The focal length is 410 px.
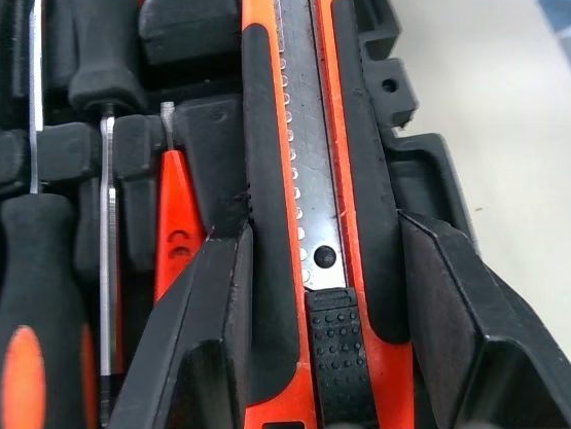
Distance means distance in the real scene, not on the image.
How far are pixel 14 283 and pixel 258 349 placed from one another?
0.072m

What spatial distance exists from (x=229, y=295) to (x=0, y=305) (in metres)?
0.079

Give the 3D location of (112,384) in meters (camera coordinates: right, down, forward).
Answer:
(-0.044, 0.043, 0.105)

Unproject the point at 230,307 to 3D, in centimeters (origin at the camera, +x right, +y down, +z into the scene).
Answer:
(-0.8, 1.4, 6.2)

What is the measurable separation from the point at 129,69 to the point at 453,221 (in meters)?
0.110

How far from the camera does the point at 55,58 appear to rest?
0.138 meters

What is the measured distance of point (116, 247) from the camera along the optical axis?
11.5cm

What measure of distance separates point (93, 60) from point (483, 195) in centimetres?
13.6

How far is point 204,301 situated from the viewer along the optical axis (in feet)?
0.205

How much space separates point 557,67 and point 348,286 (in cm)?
13.5

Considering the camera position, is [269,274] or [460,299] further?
[269,274]

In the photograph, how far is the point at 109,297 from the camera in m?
0.111

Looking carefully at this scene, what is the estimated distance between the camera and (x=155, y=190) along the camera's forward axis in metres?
0.120

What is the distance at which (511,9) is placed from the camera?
0.164m

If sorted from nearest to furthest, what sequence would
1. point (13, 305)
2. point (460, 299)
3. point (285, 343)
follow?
1. point (460, 299)
2. point (285, 343)
3. point (13, 305)

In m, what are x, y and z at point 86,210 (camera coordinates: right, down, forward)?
(-0.057, -0.001, 0.118)

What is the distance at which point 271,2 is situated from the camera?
4.17 inches

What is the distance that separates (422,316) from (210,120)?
8.3cm

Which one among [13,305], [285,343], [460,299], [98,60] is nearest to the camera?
[460,299]

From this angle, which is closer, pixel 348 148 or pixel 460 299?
pixel 460 299

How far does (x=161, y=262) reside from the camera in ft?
0.366

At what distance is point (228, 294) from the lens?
6.4cm

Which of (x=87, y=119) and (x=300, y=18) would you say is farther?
(x=87, y=119)
